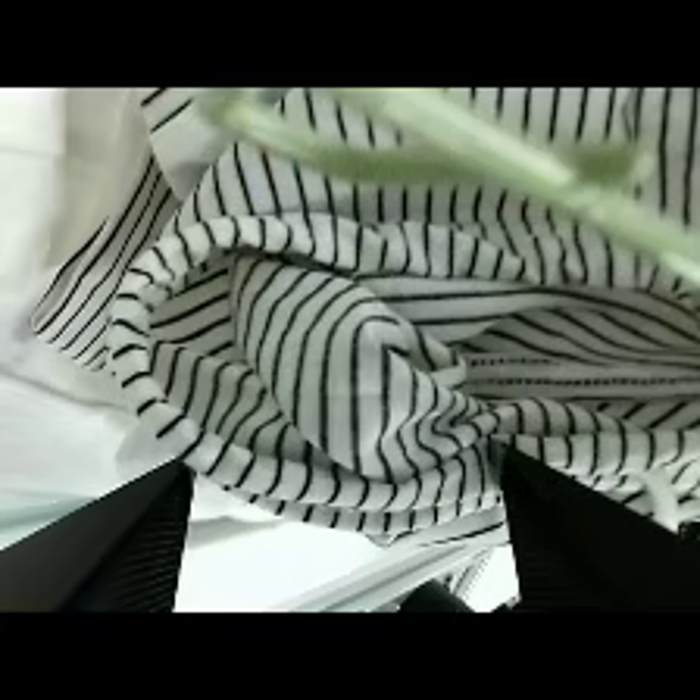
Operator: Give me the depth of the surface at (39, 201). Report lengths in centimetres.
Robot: 16.7 centimetres.
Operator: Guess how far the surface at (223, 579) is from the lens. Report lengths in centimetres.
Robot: 35.0 centimetres.
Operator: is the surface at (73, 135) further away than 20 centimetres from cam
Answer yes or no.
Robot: No.
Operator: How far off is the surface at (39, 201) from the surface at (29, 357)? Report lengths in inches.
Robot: 1.9 inches.
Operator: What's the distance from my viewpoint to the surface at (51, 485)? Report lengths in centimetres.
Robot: 23.4 centimetres.
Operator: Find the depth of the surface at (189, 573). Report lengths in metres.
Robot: 0.324 metres.
